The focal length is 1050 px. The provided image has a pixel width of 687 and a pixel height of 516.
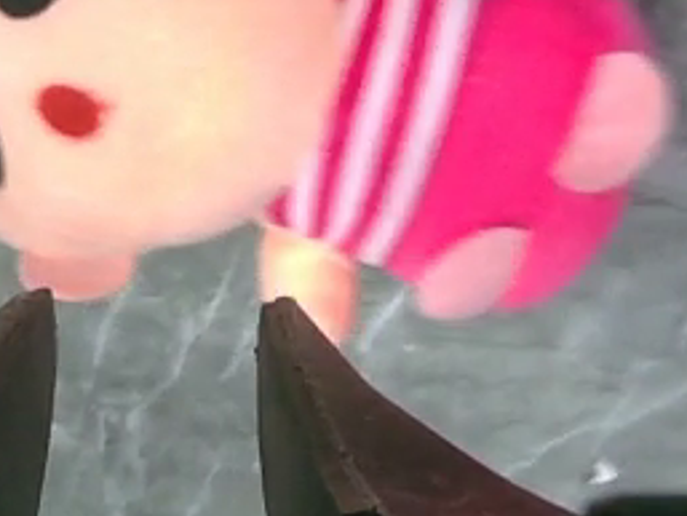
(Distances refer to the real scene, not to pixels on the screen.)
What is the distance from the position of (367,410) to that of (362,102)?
0.144m

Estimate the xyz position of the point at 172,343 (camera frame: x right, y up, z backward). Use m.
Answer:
(-0.059, -0.029, -0.360)

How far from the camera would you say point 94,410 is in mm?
380

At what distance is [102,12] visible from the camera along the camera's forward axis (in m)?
0.220

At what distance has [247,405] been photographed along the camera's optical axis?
364mm

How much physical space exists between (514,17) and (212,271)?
0.486 ft

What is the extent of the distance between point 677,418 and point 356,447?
0.258 meters

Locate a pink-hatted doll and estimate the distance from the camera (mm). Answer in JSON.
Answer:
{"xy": [196, 62], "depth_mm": 224}

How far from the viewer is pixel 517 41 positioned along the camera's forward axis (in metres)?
0.233

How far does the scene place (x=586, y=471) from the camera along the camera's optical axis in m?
0.345

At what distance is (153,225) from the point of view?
24.1cm

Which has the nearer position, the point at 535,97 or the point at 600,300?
the point at 535,97

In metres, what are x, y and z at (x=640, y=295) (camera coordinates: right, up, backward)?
(0.083, -0.010, -0.317)

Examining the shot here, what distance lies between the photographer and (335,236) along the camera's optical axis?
0.258 meters

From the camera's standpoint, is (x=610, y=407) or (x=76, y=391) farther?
(x=76, y=391)

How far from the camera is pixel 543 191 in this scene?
24.1cm

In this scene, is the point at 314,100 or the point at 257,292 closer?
the point at 314,100
